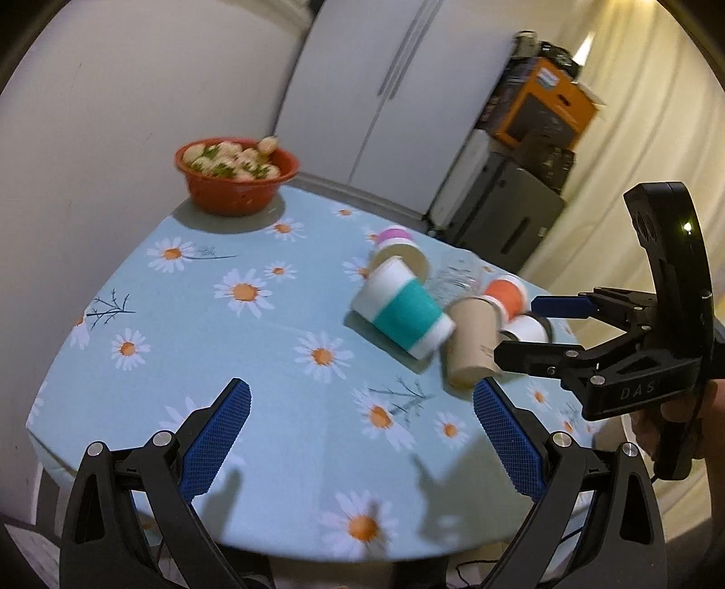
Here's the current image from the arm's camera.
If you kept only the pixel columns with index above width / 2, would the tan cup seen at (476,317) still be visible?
yes

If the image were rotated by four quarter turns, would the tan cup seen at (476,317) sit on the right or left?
right

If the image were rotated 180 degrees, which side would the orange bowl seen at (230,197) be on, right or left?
right

